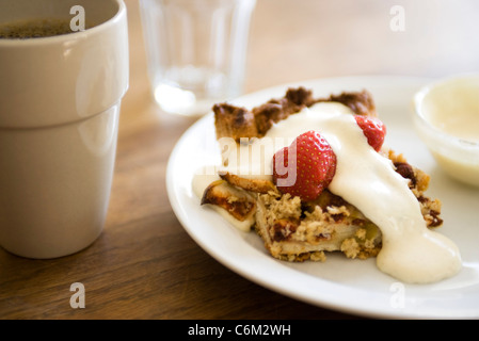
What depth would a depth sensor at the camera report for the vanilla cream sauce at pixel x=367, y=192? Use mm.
Around 365 millimetres
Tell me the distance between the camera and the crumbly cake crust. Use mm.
Around 367 millimetres
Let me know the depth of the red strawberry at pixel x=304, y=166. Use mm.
Around 364 millimetres
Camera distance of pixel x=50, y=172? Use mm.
Around 358 millimetres
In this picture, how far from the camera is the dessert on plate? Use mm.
Around 372 millimetres
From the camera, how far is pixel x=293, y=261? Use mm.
Around 365 millimetres
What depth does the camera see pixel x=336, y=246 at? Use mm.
Around 372 millimetres
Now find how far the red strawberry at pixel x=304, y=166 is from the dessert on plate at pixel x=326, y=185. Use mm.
Around 16 millimetres
